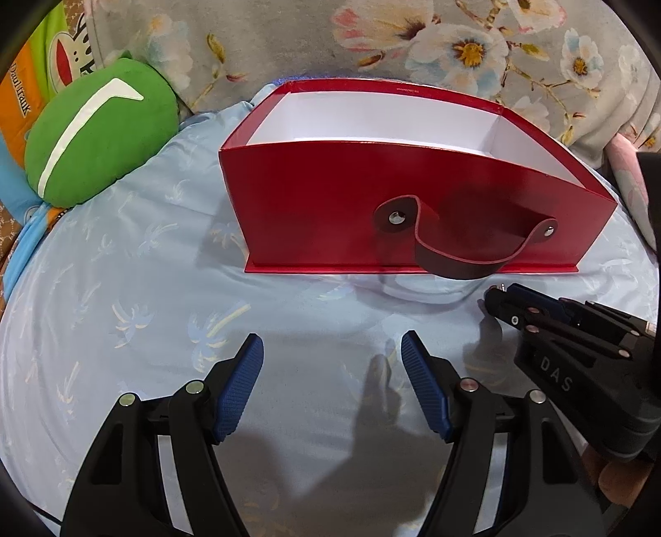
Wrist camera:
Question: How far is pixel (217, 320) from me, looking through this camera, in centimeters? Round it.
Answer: 15 centimeters

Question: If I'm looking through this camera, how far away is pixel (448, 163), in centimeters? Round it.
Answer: 11 centimeters

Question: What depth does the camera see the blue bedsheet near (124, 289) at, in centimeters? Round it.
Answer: 17 centimeters

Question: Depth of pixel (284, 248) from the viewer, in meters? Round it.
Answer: 0.16 meters

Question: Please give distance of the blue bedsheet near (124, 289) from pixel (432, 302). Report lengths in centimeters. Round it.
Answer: 25 centimeters

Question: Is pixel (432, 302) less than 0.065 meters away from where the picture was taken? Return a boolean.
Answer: false

